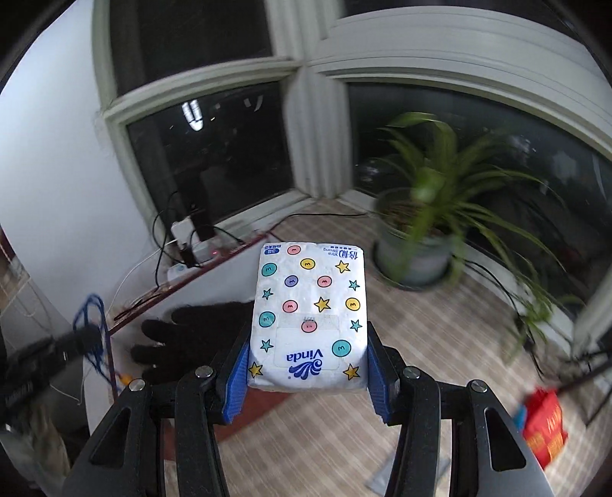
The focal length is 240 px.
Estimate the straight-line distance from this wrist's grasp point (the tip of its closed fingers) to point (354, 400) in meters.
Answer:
0.187

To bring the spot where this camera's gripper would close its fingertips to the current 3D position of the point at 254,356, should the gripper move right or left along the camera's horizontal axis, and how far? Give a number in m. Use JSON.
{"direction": "left", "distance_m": 0.023}

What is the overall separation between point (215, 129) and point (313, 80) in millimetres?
239

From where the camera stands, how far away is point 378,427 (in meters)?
0.221

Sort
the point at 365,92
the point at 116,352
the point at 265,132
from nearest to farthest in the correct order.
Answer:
the point at 116,352 < the point at 365,92 < the point at 265,132

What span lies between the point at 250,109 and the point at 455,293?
0.557m

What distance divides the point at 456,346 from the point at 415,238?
0.602ft

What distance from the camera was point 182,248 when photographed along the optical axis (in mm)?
414

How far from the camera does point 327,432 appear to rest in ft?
0.742

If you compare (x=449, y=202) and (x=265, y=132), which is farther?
(x=265, y=132)

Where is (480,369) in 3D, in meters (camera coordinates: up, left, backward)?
(-0.145, -0.243, -0.241)

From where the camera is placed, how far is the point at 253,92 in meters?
0.411

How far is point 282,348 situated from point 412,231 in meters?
0.202

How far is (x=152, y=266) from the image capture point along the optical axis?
41.8 cm

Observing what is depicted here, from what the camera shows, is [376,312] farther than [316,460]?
Yes

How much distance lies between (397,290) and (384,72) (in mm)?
388

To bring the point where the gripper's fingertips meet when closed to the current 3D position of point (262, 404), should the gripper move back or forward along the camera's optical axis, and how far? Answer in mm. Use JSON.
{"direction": "forward", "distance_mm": 100}

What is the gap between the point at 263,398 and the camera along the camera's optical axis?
0.224m

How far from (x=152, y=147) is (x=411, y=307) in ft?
1.825

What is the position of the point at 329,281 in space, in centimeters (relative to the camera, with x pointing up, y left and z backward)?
(-0.7, -1.0, -10.8)

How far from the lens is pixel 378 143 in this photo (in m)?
0.453

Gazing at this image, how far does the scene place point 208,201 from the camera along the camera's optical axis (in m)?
0.498

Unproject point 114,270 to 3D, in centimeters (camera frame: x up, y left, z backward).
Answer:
(-1.0, 38.8, -36.0)

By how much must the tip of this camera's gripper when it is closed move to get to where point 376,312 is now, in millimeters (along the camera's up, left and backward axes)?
(-34, -105, -216)

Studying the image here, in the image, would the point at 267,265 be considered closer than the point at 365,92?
Yes

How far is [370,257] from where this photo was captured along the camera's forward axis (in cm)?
41.8

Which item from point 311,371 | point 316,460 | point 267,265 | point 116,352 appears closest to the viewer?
point 311,371
